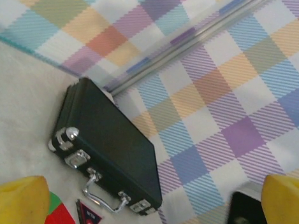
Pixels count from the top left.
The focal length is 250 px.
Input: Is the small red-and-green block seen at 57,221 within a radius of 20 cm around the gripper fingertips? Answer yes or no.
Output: no
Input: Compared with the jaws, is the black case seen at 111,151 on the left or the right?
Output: For the black case seen at 111,151, it's left.
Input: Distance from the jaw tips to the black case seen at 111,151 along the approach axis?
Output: Approx. 0.327 m.
